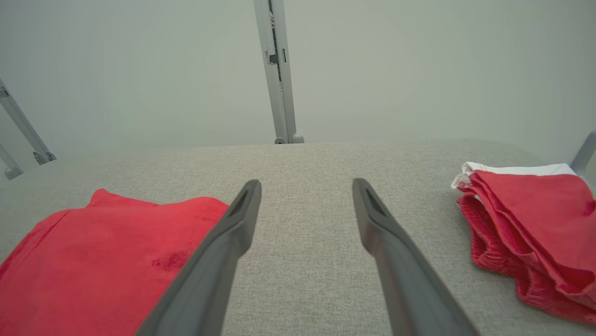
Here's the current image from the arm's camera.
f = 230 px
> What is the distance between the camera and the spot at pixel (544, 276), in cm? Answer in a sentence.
The spot at pixel (544, 276) lies at roughly 15.8 cm from the camera.
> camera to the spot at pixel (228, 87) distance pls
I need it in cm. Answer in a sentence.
The camera is separated from the spot at pixel (228, 87) by 70.7 cm.
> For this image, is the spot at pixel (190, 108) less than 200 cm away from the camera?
Yes.
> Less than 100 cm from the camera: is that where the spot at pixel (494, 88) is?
Yes.
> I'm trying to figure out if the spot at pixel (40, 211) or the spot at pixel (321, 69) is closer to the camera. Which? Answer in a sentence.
Comparing the spot at pixel (40, 211) and the spot at pixel (321, 69), the smaller distance from the camera belongs to the spot at pixel (40, 211).
